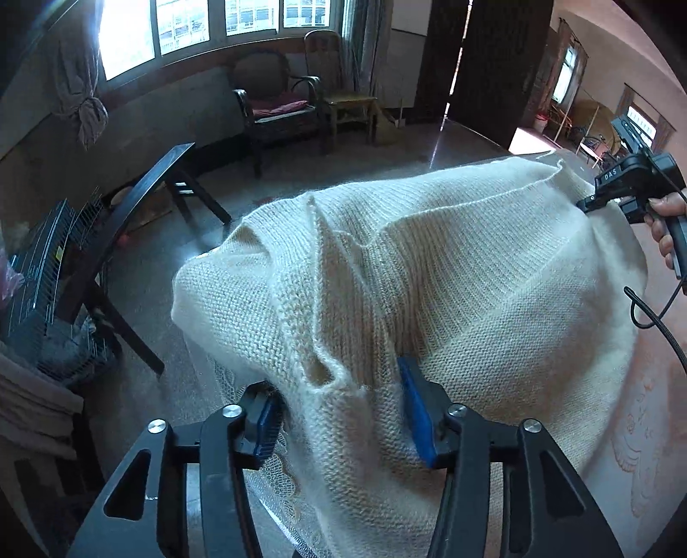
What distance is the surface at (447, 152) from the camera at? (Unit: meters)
1.961 m
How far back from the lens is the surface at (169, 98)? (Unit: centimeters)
110.9 cm
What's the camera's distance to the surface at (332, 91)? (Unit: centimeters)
168.9 cm
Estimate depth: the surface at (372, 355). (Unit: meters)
0.100 m
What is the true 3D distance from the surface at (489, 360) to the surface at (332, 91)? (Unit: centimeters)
228.7 cm
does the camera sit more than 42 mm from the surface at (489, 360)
yep
